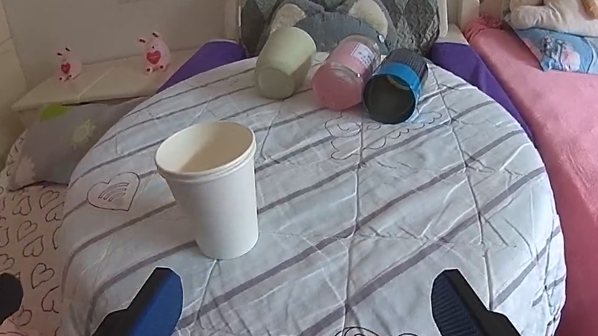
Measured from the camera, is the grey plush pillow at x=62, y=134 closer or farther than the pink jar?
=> farther
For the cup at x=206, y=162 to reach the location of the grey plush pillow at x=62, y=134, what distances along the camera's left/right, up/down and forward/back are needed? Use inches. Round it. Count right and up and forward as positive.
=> (-31, +5, +35)
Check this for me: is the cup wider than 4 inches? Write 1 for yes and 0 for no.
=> 0
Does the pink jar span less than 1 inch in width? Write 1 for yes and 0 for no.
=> 0
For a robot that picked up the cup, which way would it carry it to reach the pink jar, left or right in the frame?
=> right
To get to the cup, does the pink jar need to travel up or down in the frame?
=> down
